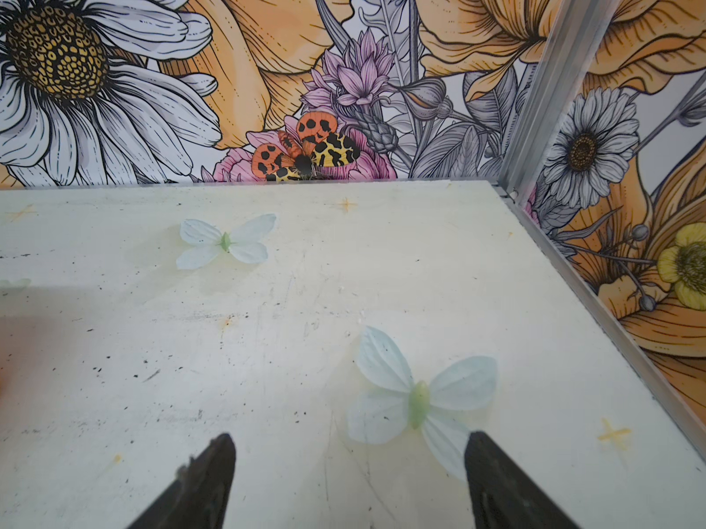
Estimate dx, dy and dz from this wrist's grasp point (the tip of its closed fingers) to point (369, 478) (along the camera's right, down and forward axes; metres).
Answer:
(0.011, 0.061, 0.074)

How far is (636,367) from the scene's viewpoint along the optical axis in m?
0.220

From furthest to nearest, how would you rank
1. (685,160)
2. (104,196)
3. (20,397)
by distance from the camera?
(104,196) > (685,160) > (20,397)

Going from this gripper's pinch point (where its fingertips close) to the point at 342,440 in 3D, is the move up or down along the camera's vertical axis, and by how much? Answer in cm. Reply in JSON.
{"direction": "down", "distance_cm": 4.8}

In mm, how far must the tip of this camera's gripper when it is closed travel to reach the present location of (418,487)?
103

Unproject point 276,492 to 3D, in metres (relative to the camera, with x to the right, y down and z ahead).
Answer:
(-0.043, 0.119, 0.161)

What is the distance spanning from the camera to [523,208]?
44.0cm

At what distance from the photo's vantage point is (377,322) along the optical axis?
0.791 feet

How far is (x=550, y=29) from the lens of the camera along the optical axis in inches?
13.68

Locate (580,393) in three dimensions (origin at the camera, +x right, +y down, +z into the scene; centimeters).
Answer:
(15.9, 8.5, 20.5)

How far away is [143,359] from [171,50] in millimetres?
315

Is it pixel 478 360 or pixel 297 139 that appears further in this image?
pixel 297 139

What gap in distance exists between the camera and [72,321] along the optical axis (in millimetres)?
237

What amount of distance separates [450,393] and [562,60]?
1.242ft

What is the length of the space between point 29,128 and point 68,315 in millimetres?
293

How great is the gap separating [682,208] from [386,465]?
1.031ft

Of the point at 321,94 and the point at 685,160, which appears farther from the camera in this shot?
the point at 321,94

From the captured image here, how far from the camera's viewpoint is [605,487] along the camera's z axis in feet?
0.545

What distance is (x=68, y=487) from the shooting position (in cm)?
16.0

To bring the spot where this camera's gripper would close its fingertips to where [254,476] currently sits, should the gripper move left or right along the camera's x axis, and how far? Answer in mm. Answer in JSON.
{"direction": "left", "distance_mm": 55}

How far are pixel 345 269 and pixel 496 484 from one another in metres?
0.221

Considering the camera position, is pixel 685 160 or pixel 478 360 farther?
pixel 685 160

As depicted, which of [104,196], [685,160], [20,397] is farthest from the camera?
[104,196]

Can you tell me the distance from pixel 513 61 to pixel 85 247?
1.690 feet

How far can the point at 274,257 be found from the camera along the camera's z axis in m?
0.294

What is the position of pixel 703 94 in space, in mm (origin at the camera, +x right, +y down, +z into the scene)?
(276, -126, 240)

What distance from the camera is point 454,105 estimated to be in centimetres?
39.8
